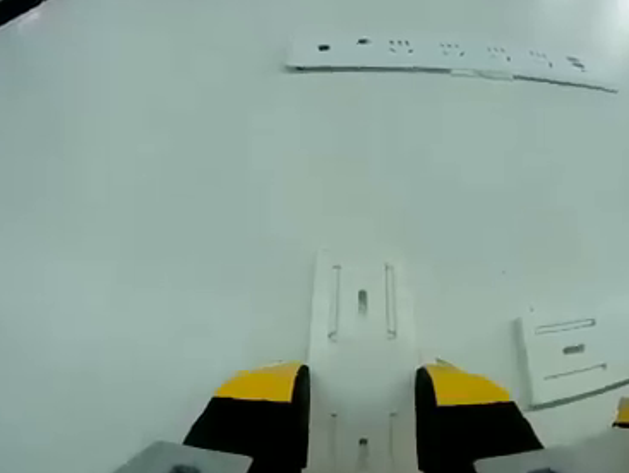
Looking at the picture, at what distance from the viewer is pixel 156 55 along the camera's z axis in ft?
0.983

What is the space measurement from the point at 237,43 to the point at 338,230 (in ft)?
0.734

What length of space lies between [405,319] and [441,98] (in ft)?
0.514

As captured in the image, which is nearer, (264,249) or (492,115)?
(264,249)

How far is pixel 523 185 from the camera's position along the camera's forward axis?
174mm

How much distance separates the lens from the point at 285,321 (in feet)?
0.489

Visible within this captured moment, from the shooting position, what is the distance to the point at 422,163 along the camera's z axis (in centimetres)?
19.0

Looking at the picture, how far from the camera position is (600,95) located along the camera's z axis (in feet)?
0.717

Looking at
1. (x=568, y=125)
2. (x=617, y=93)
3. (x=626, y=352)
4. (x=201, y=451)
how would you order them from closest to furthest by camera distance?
(x=201, y=451)
(x=626, y=352)
(x=568, y=125)
(x=617, y=93)

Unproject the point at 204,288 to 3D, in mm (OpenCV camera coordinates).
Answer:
(-50, 25, 160)

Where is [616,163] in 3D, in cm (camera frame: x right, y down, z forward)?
(20.0, -4.3, 17.6)

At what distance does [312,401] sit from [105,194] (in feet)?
0.561

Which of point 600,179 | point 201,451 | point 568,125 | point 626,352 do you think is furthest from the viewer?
point 568,125

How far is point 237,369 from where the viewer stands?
139mm

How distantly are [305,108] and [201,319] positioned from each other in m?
0.146

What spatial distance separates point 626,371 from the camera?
4.36 inches

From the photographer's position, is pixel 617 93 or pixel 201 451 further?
pixel 617 93

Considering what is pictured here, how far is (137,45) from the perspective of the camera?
323 millimetres

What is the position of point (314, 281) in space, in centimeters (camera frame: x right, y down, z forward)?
(0.0, 2.0, 15.8)

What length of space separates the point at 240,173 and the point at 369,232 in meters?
0.080

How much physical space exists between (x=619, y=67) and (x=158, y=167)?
0.431 meters

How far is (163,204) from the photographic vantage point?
190mm

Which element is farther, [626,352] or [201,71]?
[201,71]
